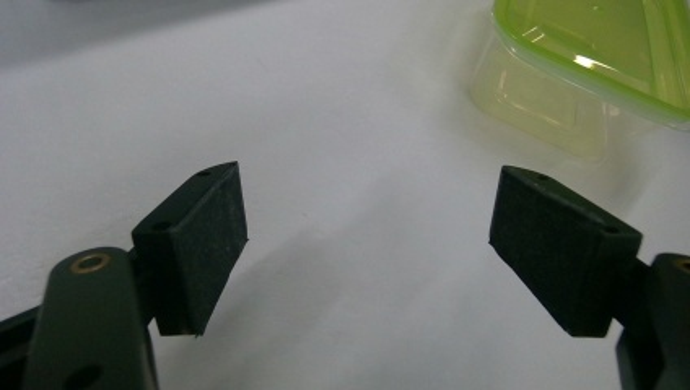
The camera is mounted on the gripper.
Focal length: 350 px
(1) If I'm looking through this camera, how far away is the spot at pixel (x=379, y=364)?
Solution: around 12.1 centimeters
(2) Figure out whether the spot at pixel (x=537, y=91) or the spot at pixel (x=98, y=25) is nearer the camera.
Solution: the spot at pixel (x=98, y=25)
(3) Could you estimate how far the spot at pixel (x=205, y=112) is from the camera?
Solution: around 16.2 centimeters
